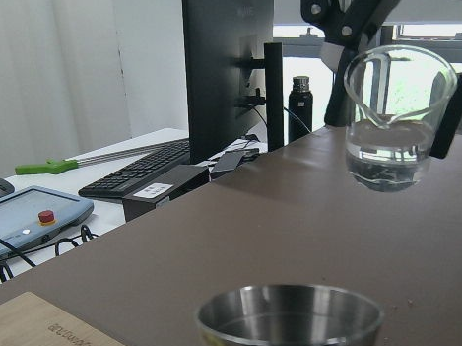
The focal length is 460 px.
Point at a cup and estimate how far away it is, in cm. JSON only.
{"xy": [420, 83], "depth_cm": 19.4}
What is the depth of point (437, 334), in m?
0.470
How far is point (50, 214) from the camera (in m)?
0.904
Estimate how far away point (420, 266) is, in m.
0.592
